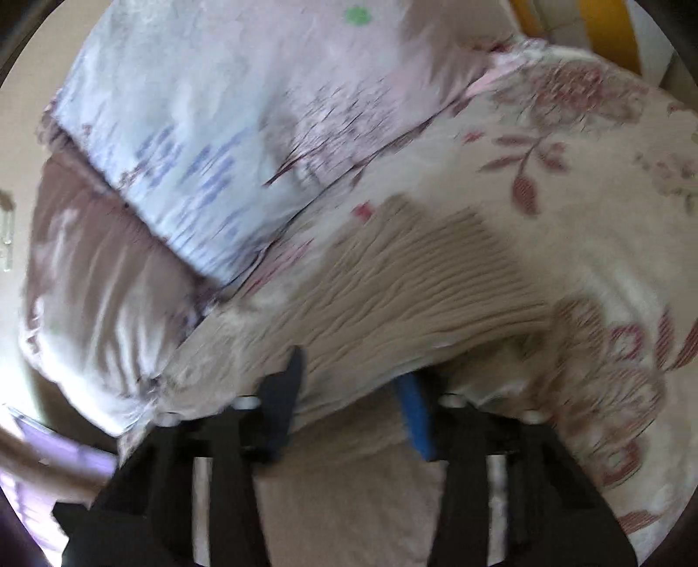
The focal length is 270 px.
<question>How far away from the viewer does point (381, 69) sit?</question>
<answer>I'd estimate 17.2 centimeters.</answer>
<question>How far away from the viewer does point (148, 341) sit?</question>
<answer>I'd estimate 26.7 centimeters.</answer>
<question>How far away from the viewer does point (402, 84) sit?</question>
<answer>I'd estimate 18.7 centimeters.</answer>
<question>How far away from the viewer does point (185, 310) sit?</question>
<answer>I'd estimate 28.4 centimeters.</answer>
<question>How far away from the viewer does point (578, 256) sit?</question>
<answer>I'd estimate 10.6 centimeters.</answer>
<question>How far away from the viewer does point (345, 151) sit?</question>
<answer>I'd estimate 23.0 centimeters.</answer>
